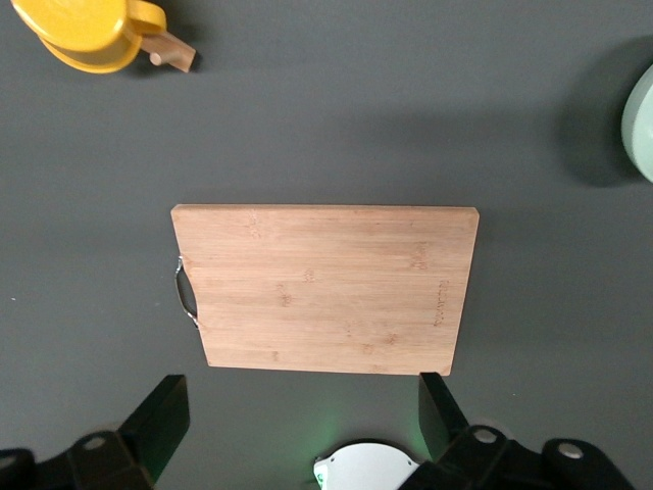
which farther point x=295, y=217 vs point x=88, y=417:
point x=88, y=417
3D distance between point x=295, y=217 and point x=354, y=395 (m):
0.29
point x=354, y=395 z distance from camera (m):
0.57
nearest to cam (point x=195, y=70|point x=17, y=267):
point x=195, y=70
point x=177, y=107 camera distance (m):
0.39
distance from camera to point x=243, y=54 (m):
0.36
